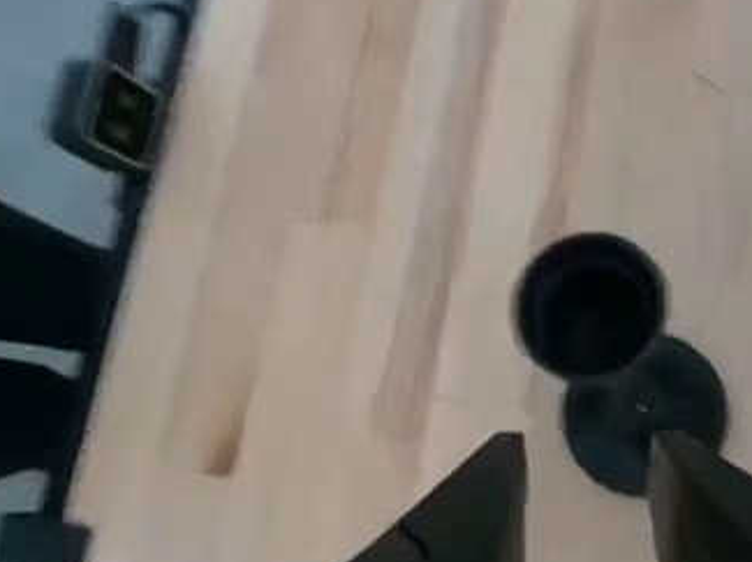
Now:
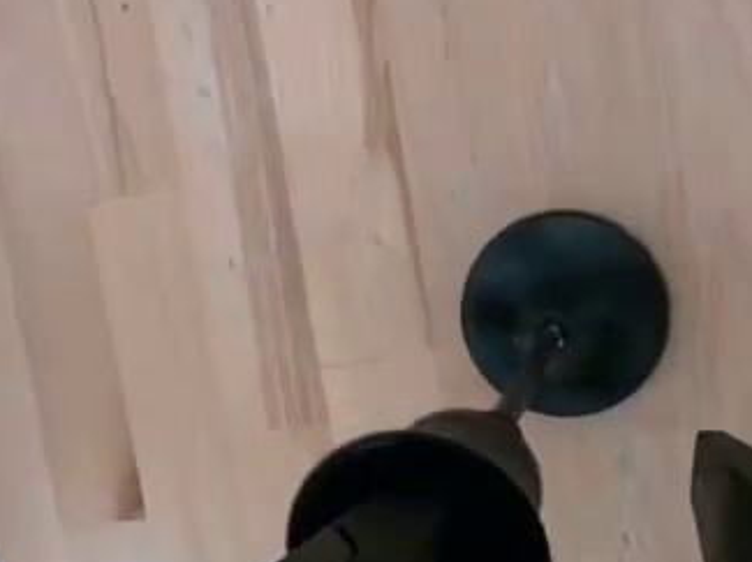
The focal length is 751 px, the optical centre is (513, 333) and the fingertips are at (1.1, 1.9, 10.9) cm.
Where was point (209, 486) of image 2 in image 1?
[299, 466]
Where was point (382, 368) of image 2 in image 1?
[483, 415]
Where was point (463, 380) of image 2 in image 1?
[543, 444]
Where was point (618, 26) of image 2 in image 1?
[749, 221]
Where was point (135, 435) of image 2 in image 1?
[250, 408]
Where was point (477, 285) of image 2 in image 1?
[584, 372]
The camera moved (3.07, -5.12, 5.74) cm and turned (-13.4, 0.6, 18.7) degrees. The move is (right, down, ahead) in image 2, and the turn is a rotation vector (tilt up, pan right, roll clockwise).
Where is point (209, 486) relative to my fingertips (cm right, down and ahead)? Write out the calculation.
In image 1: (299, 466)
Lens distortion: small
Without the rotation = (299, 466) rotated by (13.4, -0.6, -18.7) degrees = (321, 354)
Shift in y = 354 - 486 = -132 px
Pixels from centre = 354 - 333 = 21 px
Depth = (focal length * move down - pixels from centre * move ahead) / shift = (751 * (-5.12) - 21 * 5.74) / (-132) = (-3845.12 - 120.54) / (-132) = -3965.66 / (-132) = 30.0 cm
Right of the camera = (x - centre x) * depth / focal length = (209 - 513) * 30.0 / 751 = -12.1 cm
Down from the camera = (y - centre y) * depth / focal length = (486 - 333) * 30.0 / 751 = 6.1 cm
From the fingertips = (right, down, depth) - fingertips = (-12.1, 6.1, 30.0) - (1.1, 1.9, 10.9) = (-13.2, 4.2, 19.1) cm
Between the fingers? no
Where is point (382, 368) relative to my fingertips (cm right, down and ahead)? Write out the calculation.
In image 1: (483, 415)
Lens distortion: small
Without the rotation = (483, 415) rotated by (13.4, -0.6, -18.7) degrees = (475, 248)
Shift in y = 248 - 368 = -120 px
Pixels from centre = 248 - 333 = -85 px
Depth = (focal length * move down - pixels from centre * move ahead) / shift = (751 * (-5.12) - (-85) * 5.74) / (-120) = (-3845.12 - (-487.9)) / (-120) = -3357.22 / (-120) = 28.0 cm
Right of the camera = (x - centre x) * depth / focal length = (382 - 513) * 28.0 / 751 = -4.9 cm
Down from the camera = (y - centre y) * depth / focal length = (368 - 333) * 28.0 / 751 = 1.3 cm
From the fingertips = (right, down, depth) - fingertips = (-4.9, 1.3, 28.0) - (1.1, 1.9, 10.9) = (-6.0, -0.6, 17.1) cm
Between the fingers? no
